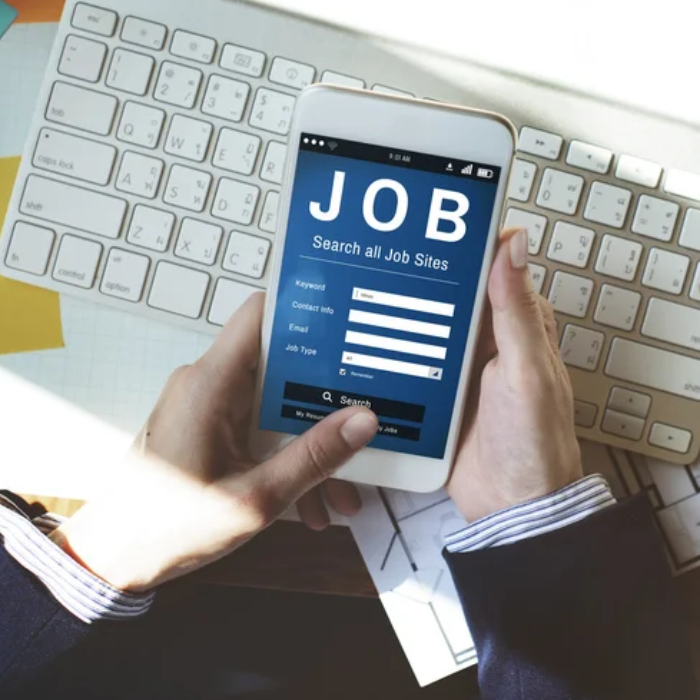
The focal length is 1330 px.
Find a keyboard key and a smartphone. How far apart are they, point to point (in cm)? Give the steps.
Keyboard key: at (73, 206), depth ≈ 49.3 cm
Smartphone: at (380, 276), depth ≈ 45.3 cm
Gap in the image plane ≈ 11.3 cm
Depth gap = 49.3 - 45.3 = 4.0 cm
Straight-line distance = √(gap in the image plane² + depth gap²) = √(11.3² + 4.0²) = 12.0 cm
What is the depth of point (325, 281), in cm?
45.4
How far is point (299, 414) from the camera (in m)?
0.462
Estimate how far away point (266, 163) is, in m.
0.489
